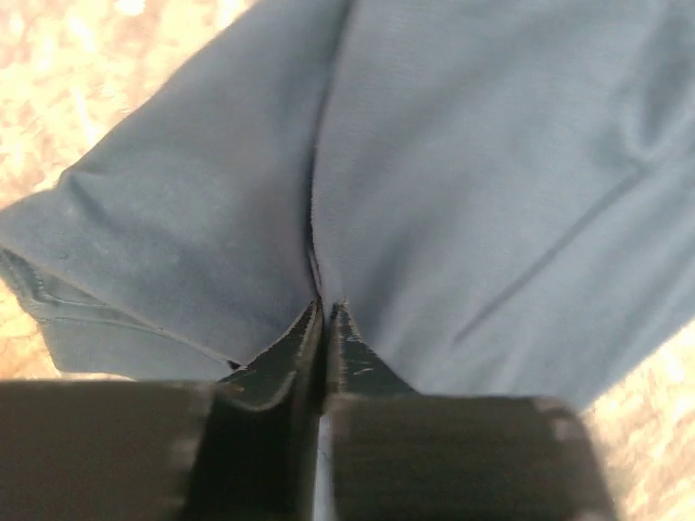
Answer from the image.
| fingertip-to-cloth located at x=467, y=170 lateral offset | 2.1 inches right |
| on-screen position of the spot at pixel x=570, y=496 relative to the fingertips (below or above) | below |
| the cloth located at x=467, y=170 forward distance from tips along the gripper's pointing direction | 2.2 inches |
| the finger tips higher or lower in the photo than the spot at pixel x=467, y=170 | lower |
